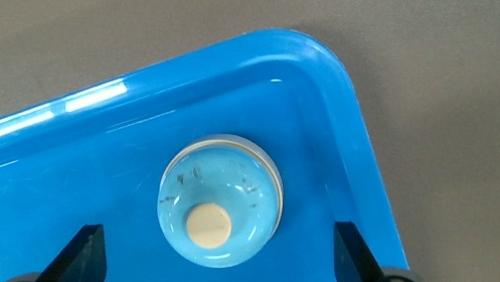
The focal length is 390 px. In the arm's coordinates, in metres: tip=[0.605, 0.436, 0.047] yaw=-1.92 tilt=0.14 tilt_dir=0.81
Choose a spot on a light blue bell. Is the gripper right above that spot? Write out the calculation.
Light blue bell: pixel (219, 200)
Spot straight below the gripper: (221, 226)
Error right in the picture ≈ -0.001 m
Error up in the picture ≈ 0.009 m
Picture right, in the arm's axes = (cos(yaw), sin(yaw)) = (cos(-1.92), sin(-1.92)) = (-0.342, -0.940)
Picture up, in the arm's axes = (-sin(yaw), cos(yaw)) = (0.940, -0.342)
Move = error right × picture right + error up × picture up = -0.001 × (-0.342, -0.940) + 0.009 × (0.940, -0.342) = (0.009, -0.002) m
Target = tip + move = (0.605, 0.436) + (0.009, -0.002) = (0.614, 0.434) m
Distance to move = √(0.009² + (-0.002)²) = 0.009 m
Lined up (within 0.02 m)? 0.009 < 0.02, so yes
